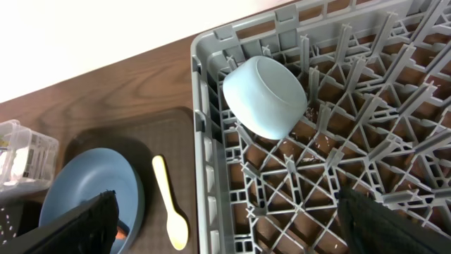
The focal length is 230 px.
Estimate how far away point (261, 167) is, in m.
0.343
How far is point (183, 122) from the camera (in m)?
0.427
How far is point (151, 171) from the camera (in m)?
0.413
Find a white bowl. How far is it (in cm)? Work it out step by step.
Pixel: (268, 95)
Endpoints: (235, 70), (295, 123)
Span in the image = sqrt((295 - 235)^2 + (123 - 70)^2) = 80 px
Real span: about 10.3 cm
Depth = focal length * real span / span in the image = 230 * 10.3 / 80 = 29.6 cm
